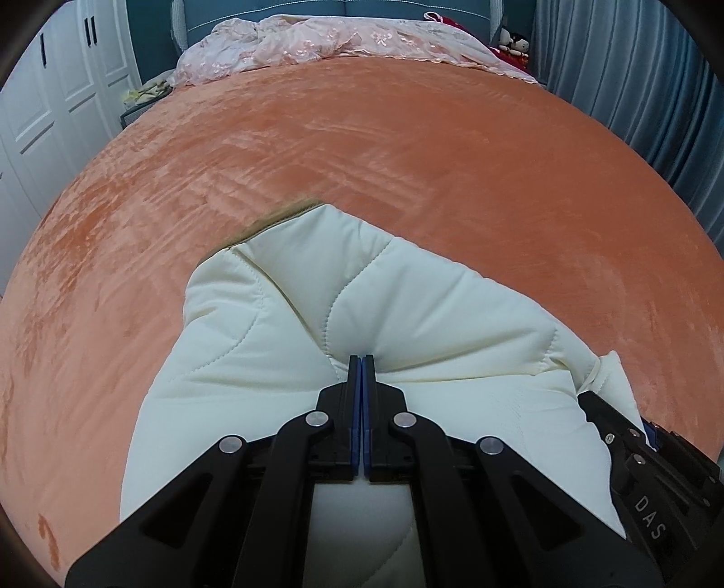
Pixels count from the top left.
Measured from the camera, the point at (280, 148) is 29.2 cm away.
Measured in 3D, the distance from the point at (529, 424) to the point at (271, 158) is 33.0 cm.
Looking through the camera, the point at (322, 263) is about 13.8 cm away.
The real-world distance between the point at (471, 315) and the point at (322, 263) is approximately 7.9 cm.
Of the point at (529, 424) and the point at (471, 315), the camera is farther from the point at (471, 315).
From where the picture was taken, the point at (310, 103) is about 40.4 cm away.
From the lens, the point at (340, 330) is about 13.4 cm away.
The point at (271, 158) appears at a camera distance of 27.8 cm.
